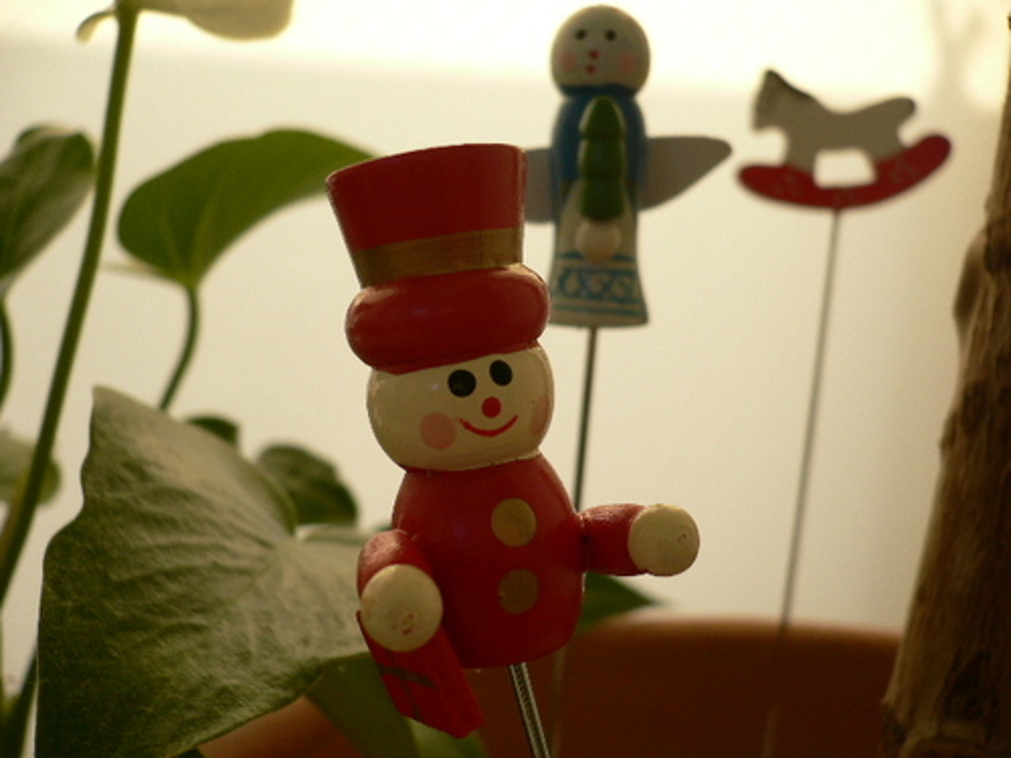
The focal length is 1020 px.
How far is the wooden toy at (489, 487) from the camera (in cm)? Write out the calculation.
Edge pixels: (496, 145), (541, 757)
Real size ≈ 11.5 cm
Apparent size = √((541 - 496)² + (757 - 145)²) = 614 px
Distance from the camera = focal length · real size / apparent size = 1020 · 11.5 / 614 = 19.1 cm
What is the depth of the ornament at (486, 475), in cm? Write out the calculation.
Edge pixels: (497, 142), (542, 757)
Real size ≈ 11.5 cm
Apparent size = √((542 - 497)² + (757 - 142)²) = 617 px
Distance from the camera = focal length · real size / apparent size = 1020 · 11.5 / 617 = 19.0 cm
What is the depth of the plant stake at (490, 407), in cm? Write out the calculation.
Edge pixels: (498, 145), (540, 757)
Real size ≈ 11.5 cm
Apparent size = √((540 - 498)² + (757 - 145)²) = 613 px
Distance from the camera = focal length · real size / apparent size = 1020 · 11.5 / 613 = 19.1 cm
